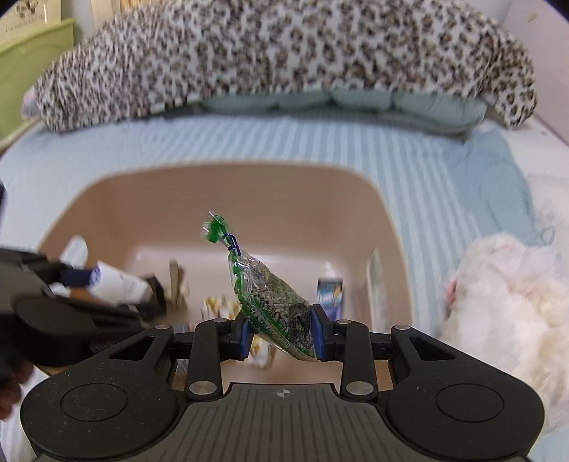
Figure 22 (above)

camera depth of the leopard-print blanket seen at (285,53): 40.8 cm
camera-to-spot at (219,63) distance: 43.2 cm
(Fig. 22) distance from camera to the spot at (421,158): 42.8 cm
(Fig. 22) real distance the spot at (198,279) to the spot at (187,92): 45.3 cm
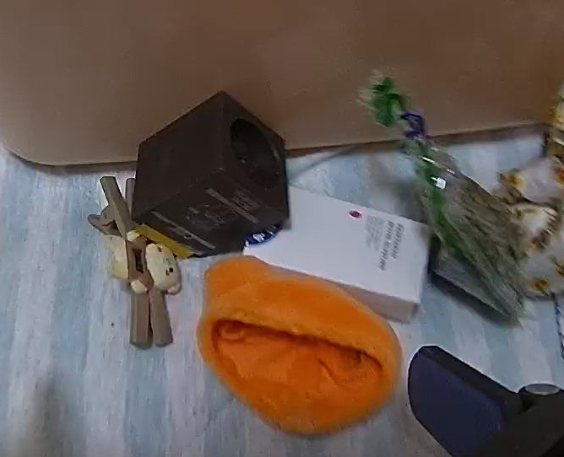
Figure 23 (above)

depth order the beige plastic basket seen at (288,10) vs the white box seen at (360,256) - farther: the white box
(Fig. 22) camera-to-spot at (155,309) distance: 19.1 cm
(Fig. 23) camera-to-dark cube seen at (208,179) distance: 18.1 cm
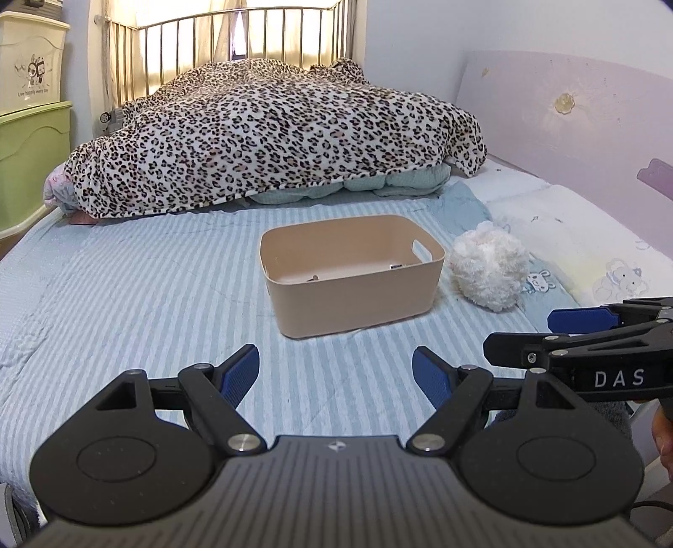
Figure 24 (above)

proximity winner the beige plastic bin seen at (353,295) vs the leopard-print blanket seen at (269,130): the beige plastic bin
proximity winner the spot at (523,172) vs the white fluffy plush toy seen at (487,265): the white fluffy plush toy seen at (487,265)
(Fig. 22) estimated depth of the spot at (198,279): 28.1 cm
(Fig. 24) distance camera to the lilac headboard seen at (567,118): 80.5 cm
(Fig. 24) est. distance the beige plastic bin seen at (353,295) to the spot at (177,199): 68.9 cm
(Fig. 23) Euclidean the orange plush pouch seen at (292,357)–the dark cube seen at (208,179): 5.9 cm
